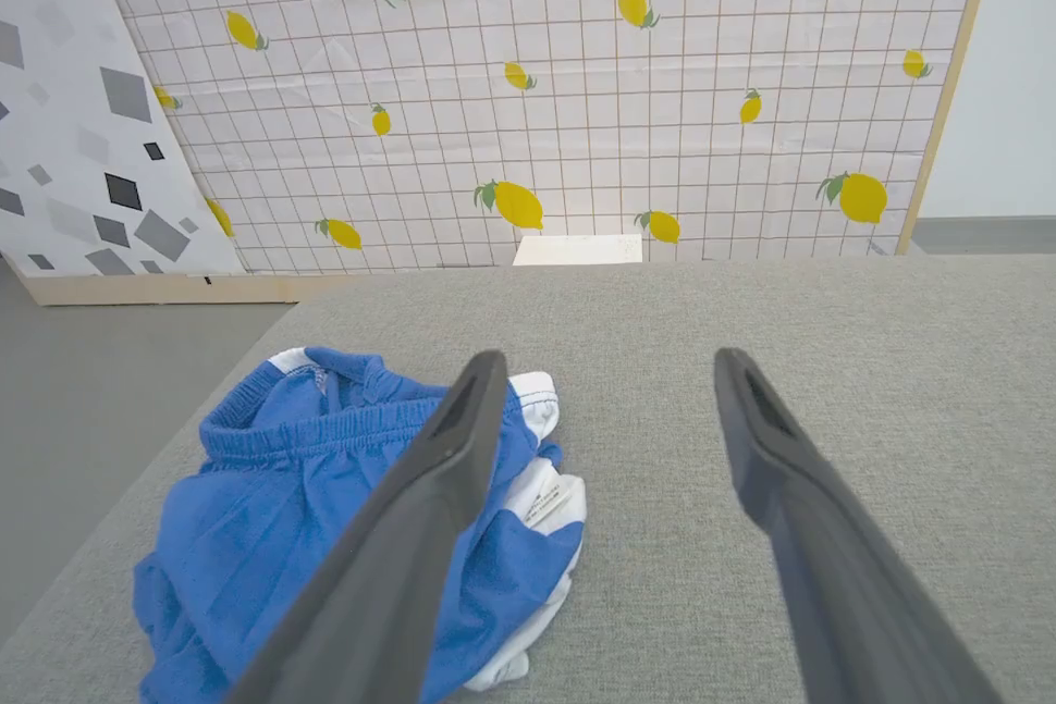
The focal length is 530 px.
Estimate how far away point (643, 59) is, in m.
0.776
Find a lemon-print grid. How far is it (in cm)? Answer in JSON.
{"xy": [621, 139], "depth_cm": 84.7}
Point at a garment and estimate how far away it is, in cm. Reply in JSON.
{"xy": [311, 428], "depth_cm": 21.7}
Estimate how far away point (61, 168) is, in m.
0.924
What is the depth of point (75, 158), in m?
0.911
